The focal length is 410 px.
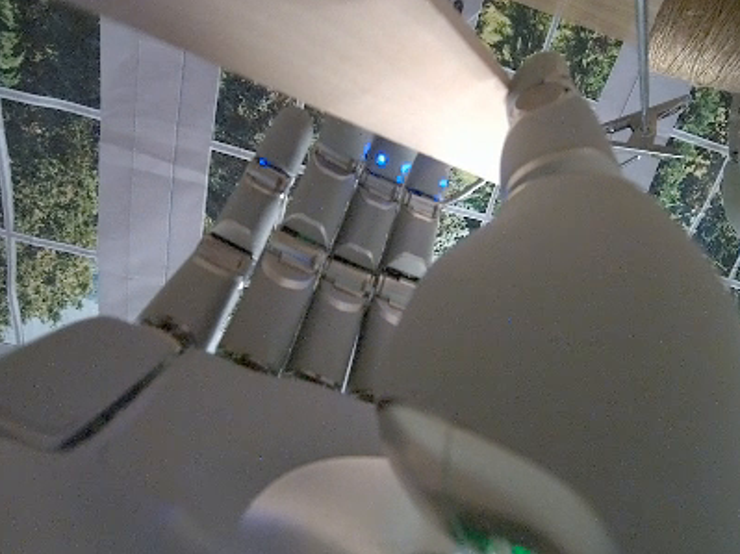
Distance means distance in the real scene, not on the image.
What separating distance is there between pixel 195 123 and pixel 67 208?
0.779 ft

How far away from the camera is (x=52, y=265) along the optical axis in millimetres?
651

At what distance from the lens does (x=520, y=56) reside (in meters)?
0.613

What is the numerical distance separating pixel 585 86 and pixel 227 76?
0.538 meters

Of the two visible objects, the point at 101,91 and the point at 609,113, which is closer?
the point at 101,91

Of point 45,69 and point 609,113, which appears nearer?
point 45,69

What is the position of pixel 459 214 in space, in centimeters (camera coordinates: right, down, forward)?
(14.7, -9.7, 69.2)

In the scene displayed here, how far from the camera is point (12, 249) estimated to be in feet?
2.074

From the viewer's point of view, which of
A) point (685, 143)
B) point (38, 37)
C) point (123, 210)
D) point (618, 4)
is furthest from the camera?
point (685, 143)

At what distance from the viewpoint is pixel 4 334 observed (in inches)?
27.09

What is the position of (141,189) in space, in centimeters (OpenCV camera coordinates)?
(-34.9, -12.3, 62.1)

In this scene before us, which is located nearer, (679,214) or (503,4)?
(503,4)

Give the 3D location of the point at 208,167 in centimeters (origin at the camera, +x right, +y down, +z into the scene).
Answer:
(-24.5, -15.3, 61.8)

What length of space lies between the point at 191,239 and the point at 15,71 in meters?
0.297

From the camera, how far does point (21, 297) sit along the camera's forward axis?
665 mm

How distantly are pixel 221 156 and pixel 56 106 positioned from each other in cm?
22.5

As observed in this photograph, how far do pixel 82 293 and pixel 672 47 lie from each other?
833 mm

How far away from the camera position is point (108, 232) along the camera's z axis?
2.103ft

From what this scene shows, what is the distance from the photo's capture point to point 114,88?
1.852 feet

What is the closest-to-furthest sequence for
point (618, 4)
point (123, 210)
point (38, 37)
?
point (618, 4) < point (38, 37) < point (123, 210)

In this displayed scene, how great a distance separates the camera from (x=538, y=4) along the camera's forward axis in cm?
56.1

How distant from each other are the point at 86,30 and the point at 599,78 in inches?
29.00

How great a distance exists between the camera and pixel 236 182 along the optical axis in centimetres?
63.1
